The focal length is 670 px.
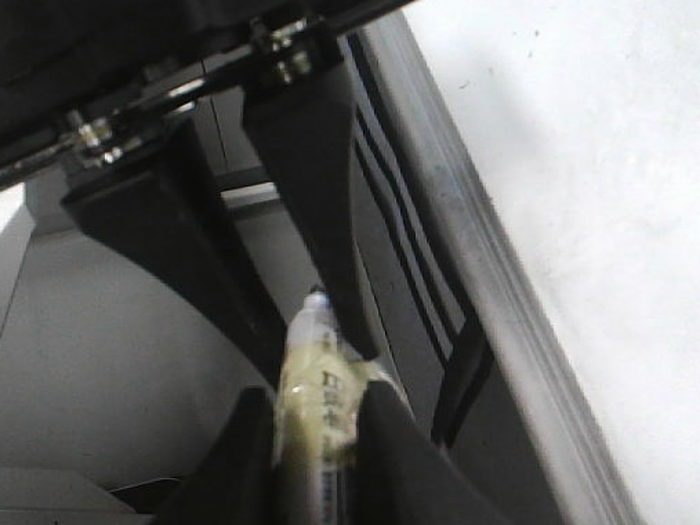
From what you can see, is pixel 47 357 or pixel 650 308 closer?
pixel 650 308

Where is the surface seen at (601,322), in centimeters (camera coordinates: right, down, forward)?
(7.2, 1.7, 20.0)

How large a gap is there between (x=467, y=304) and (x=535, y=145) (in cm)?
5.8

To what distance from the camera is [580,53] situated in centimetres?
22.1

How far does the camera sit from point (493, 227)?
0.760 feet

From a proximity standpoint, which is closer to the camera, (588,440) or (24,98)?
(24,98)

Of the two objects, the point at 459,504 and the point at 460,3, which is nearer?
the point at 459,504

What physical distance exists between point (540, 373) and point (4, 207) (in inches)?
12.29

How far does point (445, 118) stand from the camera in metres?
0.257

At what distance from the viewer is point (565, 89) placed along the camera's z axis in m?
0.223

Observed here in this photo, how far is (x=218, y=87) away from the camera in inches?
4.94

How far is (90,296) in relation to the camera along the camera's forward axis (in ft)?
3.899

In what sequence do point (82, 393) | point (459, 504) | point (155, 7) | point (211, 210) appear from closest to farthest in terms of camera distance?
point (459, 504) < point (155, 7) < point (211, 210) < point (82, 393)

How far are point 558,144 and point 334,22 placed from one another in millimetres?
108

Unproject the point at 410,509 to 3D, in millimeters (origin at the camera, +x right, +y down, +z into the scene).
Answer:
(7, 28, 77)

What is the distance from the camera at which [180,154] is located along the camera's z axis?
5.64 inches

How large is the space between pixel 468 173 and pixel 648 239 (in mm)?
69

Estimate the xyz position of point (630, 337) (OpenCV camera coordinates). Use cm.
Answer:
(7.8, 2.1, 19.3)

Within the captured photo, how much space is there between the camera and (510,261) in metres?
0.224

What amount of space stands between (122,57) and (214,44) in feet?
0.054

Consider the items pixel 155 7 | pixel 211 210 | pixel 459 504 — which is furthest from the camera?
pixel 211 210

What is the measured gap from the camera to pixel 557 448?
0.649ft

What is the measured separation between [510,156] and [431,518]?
0.581 ft
